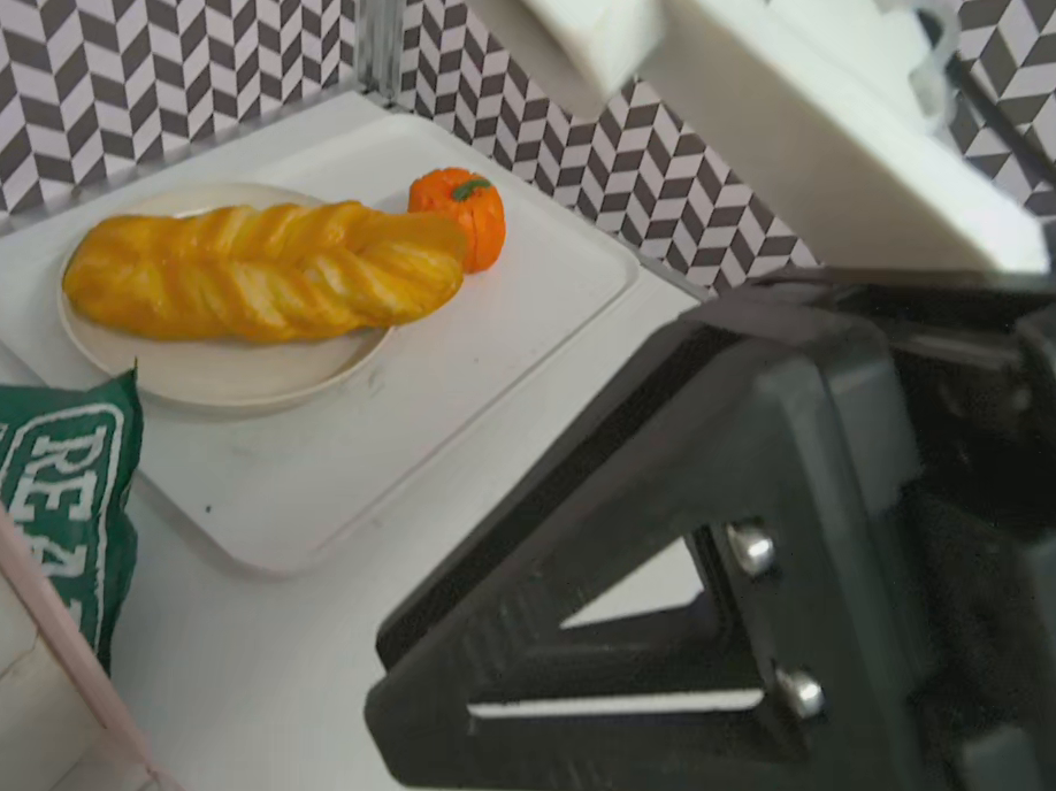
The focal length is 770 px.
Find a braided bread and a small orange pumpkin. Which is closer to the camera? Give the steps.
Braided bread: at (289, 273), depth: about 45.4 cm
Small orange pumpkin: at (450, 191), depth: about 53.4 cm
Compare the depths: 45.4 < 53.4
Closer to the camera: braided bread
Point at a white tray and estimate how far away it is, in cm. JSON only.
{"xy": [281, 478], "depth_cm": 42.8}
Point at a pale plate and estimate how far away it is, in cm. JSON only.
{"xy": [228, 378], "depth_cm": 46.2}
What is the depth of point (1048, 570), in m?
0.082
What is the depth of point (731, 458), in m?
0.100
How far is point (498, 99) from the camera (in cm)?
69.5
